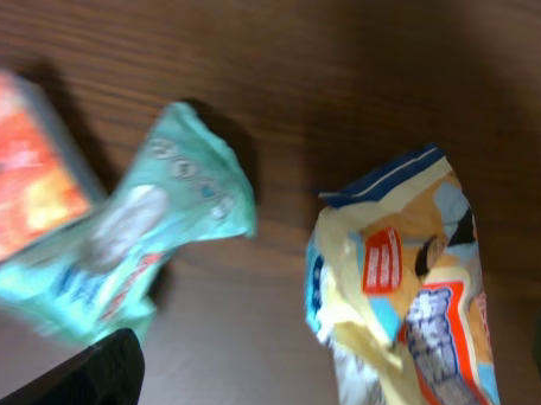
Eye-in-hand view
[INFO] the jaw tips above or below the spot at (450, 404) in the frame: above
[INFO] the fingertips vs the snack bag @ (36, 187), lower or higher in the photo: lower
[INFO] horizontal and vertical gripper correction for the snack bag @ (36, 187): left 5.1in / up 0.4in
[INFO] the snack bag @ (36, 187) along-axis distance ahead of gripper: 3.5in
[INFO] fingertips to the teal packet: 5.2in
